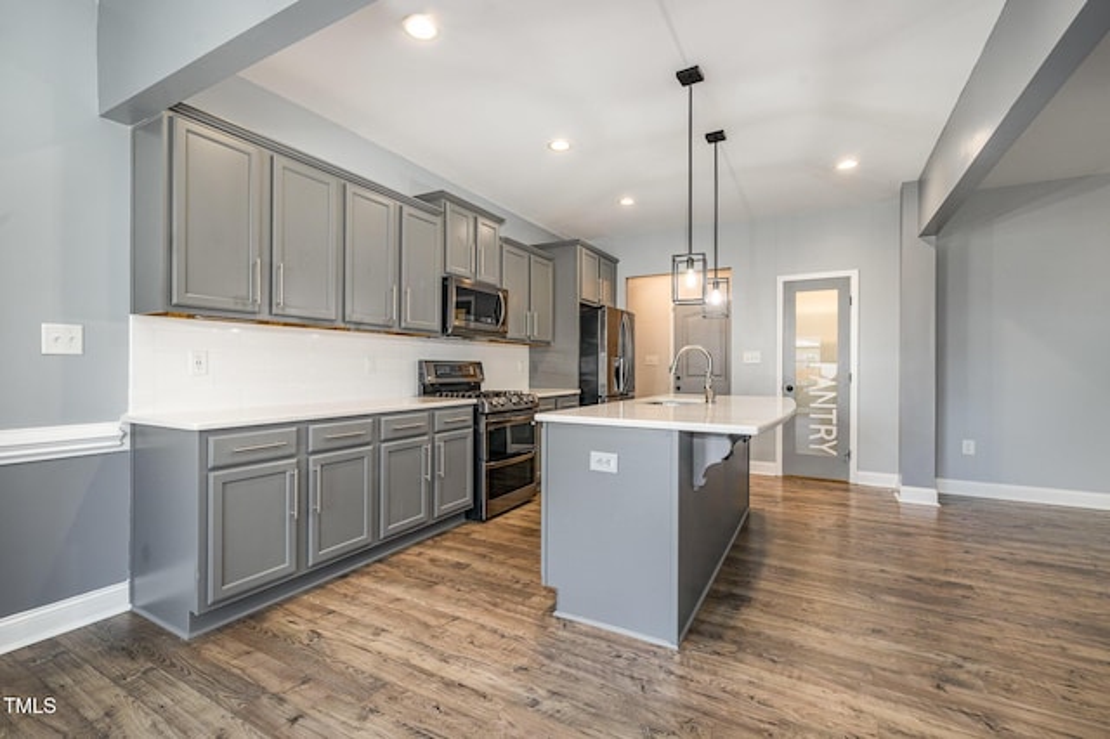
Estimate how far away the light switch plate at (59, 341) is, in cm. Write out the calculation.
Edge pixels: (40, 338), (83, 338)
Physical size ~ 17.8 cm
Apparent size = 83 - 40 = 43 px
Focal length ~ 520 px
Distance from the camera = focal length * physical size / apparent size = 520 * 17.8 / 43 = 215.3 cm
